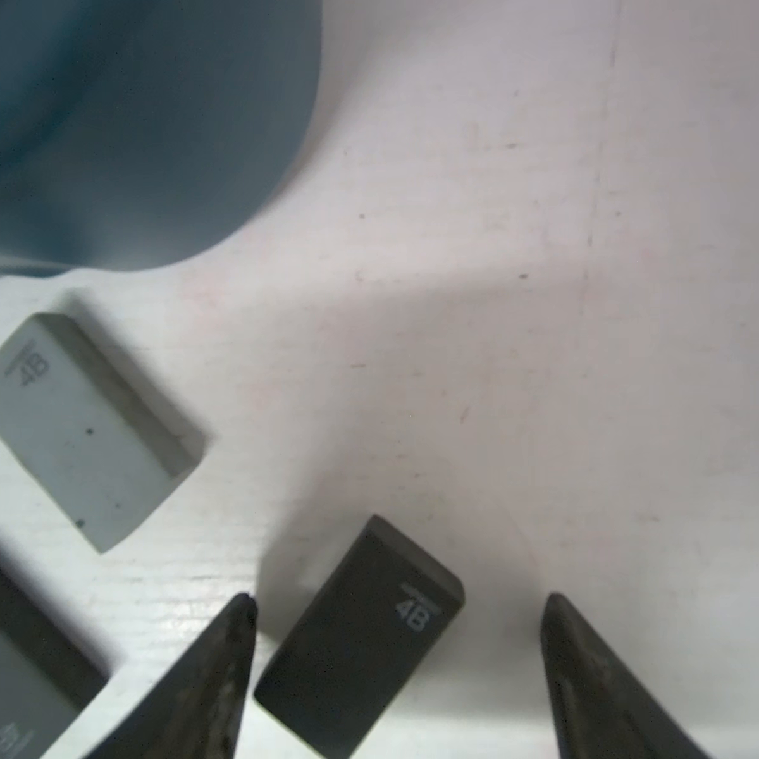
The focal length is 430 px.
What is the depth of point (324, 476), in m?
0.097
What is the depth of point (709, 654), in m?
0.094
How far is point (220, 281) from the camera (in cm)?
9.3
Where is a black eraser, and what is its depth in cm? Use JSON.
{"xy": [383, 607], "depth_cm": 9.0}
